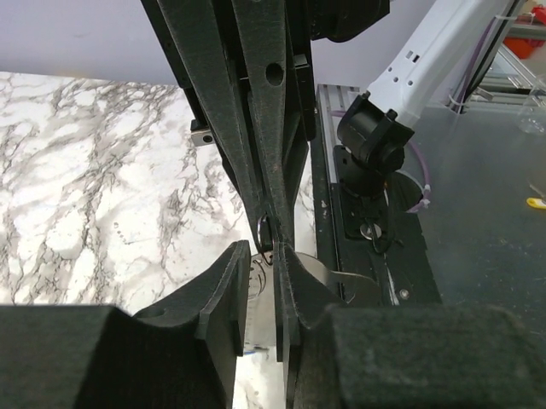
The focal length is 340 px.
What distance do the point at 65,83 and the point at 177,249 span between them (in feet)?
1.60

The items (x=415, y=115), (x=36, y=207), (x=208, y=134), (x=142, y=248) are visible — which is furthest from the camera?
(x=36, y=207)

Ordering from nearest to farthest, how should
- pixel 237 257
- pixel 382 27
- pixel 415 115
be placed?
pixel 237 257
pixel 415 115
pixel 382 27

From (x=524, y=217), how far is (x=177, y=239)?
52.5 centimetres

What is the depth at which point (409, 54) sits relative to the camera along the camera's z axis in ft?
1.27

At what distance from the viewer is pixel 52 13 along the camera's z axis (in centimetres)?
62.1

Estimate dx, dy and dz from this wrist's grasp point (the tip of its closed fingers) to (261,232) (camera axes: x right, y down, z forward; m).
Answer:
(0.000, -0.008, 0.005)

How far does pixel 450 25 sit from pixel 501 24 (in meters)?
0.34

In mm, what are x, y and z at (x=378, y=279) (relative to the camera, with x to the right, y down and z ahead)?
(131, 90, 428)

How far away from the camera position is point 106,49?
668mm

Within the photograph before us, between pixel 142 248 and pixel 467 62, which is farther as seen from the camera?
pixel 467 62

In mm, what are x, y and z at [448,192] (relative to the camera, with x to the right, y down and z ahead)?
(282, -27, 543)

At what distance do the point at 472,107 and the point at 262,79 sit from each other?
0.74 m

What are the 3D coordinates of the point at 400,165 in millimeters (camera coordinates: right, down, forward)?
(169, -58, 453)

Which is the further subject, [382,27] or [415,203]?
[382,27]

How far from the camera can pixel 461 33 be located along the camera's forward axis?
359 mm

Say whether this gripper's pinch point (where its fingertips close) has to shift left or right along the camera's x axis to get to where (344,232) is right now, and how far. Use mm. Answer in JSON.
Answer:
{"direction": "right", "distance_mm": 104}

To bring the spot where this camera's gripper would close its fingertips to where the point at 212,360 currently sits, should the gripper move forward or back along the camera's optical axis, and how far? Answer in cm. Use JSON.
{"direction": "back", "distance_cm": 7.4}

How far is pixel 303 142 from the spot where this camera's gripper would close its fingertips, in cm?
7.8

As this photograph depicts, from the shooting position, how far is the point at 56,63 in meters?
0.69

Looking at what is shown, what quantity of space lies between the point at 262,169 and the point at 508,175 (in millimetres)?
598

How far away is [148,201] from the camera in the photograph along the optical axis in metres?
0.48

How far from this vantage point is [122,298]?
385mm

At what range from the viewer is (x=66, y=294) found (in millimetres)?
382

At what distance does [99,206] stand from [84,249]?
7.3 centimetres

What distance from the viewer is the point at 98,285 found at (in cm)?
39.3

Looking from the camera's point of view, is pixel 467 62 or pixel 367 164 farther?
pixel 467 62
